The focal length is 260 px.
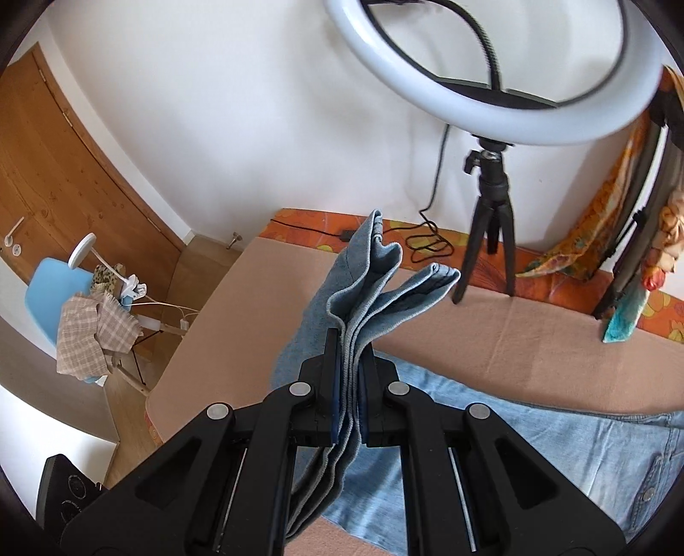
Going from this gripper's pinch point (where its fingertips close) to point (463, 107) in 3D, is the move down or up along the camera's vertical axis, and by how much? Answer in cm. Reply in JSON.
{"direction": "up", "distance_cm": 16.0}

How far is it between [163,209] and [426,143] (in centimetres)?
164.3

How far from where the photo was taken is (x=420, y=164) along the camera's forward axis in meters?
0.337

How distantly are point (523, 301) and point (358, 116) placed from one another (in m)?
0.340

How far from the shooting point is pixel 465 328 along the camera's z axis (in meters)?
0.309

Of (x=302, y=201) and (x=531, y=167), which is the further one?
(x=302, y=201)

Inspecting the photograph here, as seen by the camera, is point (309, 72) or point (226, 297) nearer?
point (309, 72)

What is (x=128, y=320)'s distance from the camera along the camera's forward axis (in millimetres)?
590

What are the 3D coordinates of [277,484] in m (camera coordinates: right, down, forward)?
(-0.014, 0.046, 0.041)

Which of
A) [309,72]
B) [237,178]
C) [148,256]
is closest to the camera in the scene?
[309,72]

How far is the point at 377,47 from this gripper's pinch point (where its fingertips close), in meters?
0.211

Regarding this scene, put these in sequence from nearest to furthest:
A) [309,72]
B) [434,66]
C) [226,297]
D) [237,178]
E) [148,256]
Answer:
[434,66]
[309,72]
[226,297]
[237,178]
[148,256]

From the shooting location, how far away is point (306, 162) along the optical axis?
1.503 feet

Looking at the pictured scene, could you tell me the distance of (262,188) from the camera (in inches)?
24.53

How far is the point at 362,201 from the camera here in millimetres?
476

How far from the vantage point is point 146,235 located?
1247mm

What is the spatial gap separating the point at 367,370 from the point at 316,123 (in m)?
0.387

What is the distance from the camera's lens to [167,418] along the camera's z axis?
375 mm

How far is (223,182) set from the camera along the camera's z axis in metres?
0.712

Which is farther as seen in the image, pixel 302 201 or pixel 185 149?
pixel 185 149

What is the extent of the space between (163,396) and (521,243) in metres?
0.735

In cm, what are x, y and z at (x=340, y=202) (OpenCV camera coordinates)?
(-0.5, -13.1, 51.3)

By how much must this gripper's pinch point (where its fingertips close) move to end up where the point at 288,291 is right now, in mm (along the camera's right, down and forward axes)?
(-98, 3, 331)

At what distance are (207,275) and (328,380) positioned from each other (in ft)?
4.486

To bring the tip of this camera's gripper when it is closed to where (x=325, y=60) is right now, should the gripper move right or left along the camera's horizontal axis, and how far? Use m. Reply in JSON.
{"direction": "left", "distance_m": 0.024}

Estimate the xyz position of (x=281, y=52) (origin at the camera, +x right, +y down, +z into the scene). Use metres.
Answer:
(-0.086, -0.303, 0.268)

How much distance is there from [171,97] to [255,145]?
0.309 meters
